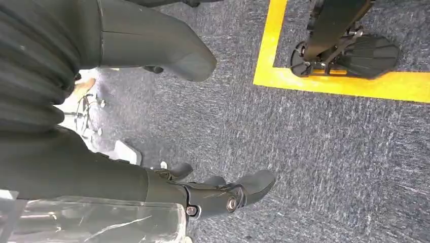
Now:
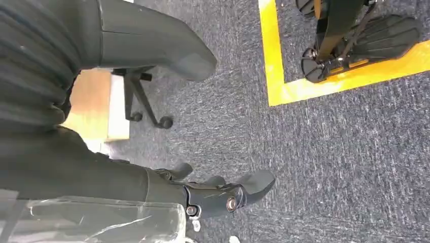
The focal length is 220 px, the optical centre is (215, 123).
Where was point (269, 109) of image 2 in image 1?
[252, 87]
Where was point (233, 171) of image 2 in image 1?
[205, 132]
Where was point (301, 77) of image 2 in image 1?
[288, 67]
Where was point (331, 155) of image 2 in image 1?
[288, 144]
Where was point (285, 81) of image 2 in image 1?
[274, 65]
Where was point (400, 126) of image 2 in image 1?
[347, 137]
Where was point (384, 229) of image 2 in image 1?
[304, 210]
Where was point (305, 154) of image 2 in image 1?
[268, 136]
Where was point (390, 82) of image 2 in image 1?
[356, 98]
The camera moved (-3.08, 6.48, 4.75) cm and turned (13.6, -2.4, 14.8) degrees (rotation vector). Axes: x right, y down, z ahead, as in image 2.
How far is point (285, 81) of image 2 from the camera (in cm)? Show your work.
In image 1: (274, 65)
Lens distortion: small
Without the rotation = (274, 65) rotated by (-13.6, 2.4, -14.8) degrees = (272, 104)
Disparity in y = 104 - 81 = 23 px
Pixels from centre = 104 - 123 = -19 px
Depth = (focal length * move down - pixels from centre * move ahead) / disparity = (220 * 6.48 - (-19) * 4.75) / 23 = (1425.6 - (-90.25)) / 23 = 1515.85 / 23 = 65.9 cm
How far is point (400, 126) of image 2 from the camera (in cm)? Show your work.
In image 1: (347, 137)
Lens distortion: small
Without the rotation = (347, 137) rotated by (-13.6, 2.4, -14.8) degrees = (369, 154)
Disparity in x = 369 - 400 = -31 px
Pixels from centre = 369 - 215 = 154 px
Depth = (focal length * move right - pixels from centre * move ahead) / disparity = (220 * (-3.08) - 154 * 4.75) / (-31) = (-677.6 - 731.5) / (-31) = -1409.1 / (-31) = 45.5 cm
